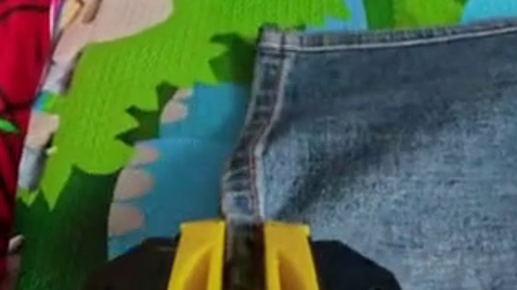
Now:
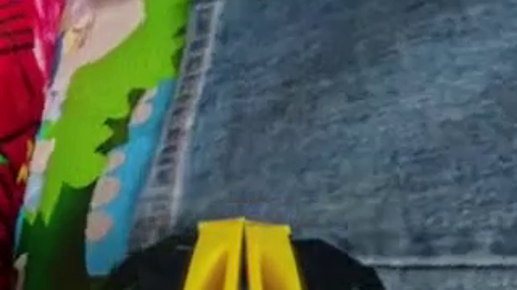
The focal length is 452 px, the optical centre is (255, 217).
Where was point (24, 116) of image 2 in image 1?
[34, 84]
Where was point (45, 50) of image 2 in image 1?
[55, 15]
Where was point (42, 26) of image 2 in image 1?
out of view
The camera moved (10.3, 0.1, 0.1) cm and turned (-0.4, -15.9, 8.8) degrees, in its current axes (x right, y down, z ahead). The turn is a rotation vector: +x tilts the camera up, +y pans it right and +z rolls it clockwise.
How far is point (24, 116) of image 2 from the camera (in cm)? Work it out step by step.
Same point in image 1: (34, 84)
Lens distortion: too large to triangulate
Depth ≈ 34.7 cm
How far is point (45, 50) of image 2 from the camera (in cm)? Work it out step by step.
Same point in image 1: (55, 15)
Lens distortion: too large to triangulate
Depth ≈ 38.8 cm
